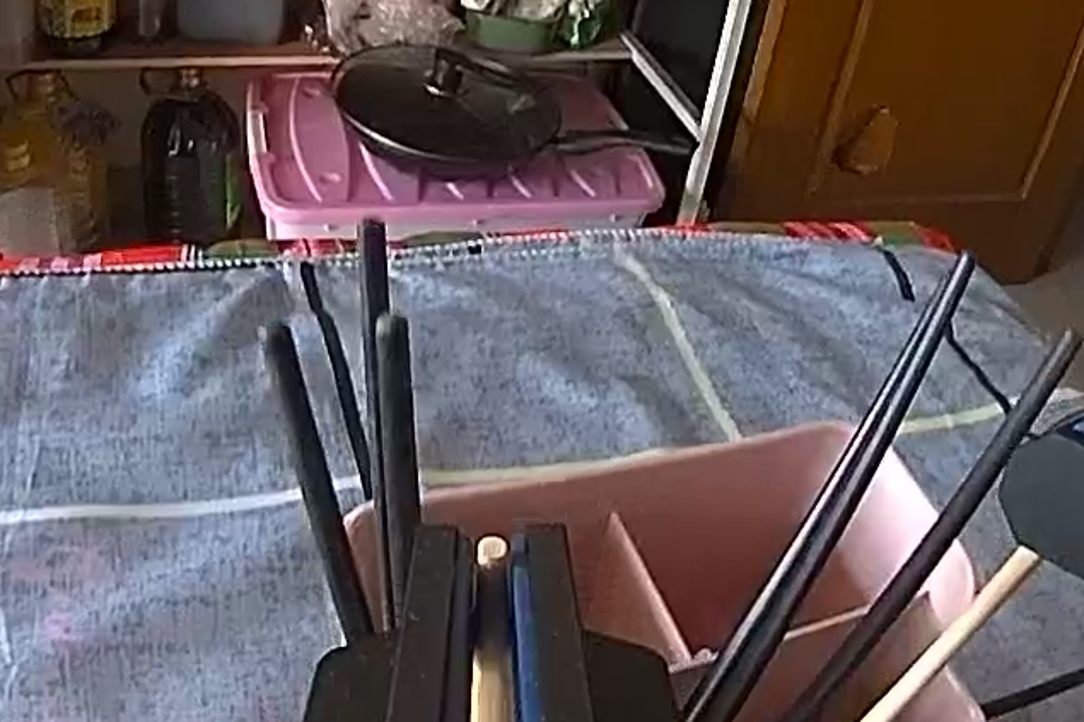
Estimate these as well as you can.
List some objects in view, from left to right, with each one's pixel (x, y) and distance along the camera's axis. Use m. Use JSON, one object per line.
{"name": "dark glass bottle", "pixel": [192, 144], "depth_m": 1.528}
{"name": "pink plastic storage box", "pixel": [313, 176], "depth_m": 1.322}
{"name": "black frying pan", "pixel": [449, 111], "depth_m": 1.329}

